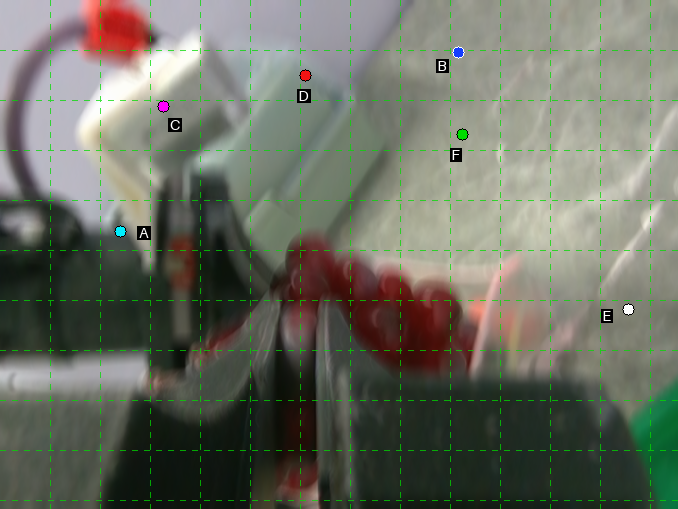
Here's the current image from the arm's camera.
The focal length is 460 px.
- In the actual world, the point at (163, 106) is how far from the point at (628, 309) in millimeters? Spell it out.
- four hundred twenty millimetres
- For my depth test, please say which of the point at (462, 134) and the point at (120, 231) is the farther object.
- the point at (462, 134)
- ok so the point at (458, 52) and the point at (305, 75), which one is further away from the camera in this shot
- the point at (458, 52)
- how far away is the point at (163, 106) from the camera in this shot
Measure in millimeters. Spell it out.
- one hundred thirty millimetres
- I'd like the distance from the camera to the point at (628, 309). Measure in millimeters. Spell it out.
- four hundred six millimetres
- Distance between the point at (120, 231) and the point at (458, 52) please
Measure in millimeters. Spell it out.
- six hundred eleven millimetres
